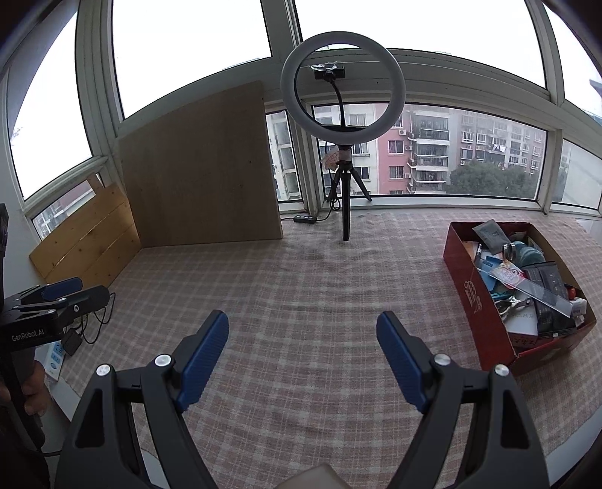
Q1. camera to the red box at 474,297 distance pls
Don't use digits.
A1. twenty-nine centimetres

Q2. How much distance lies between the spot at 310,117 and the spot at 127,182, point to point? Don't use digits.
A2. sixty-five centimetres

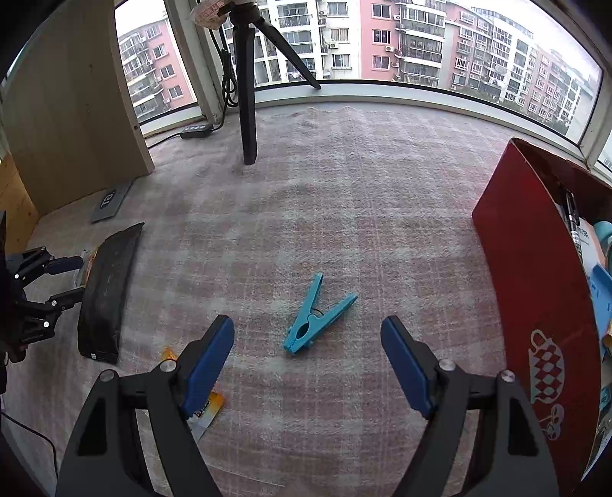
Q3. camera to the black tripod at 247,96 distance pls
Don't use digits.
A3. twenty centimetres

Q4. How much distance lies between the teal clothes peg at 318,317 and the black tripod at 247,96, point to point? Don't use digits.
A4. twenty-two centimetres

